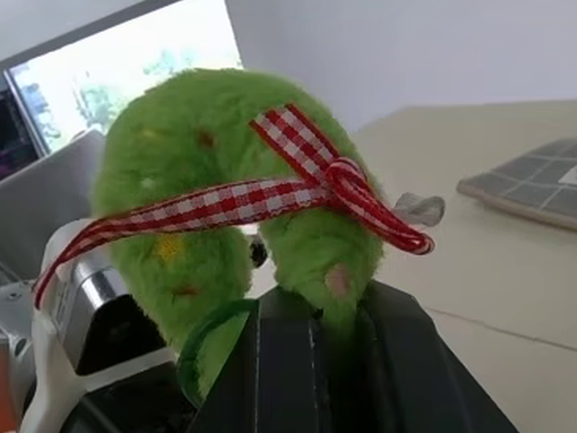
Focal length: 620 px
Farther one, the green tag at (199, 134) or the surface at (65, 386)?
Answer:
The surface at (65, 386) is further.
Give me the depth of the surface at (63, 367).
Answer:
Approximately 7.5 in.
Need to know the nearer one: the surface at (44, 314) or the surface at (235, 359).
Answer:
The surface at (235, 359) is nearer.
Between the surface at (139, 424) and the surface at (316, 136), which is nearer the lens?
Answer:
The surface at (316, 136), it seems.
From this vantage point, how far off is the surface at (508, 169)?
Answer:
Estimated at 20.5 in.
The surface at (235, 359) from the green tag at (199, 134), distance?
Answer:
Close to 1.6 in.
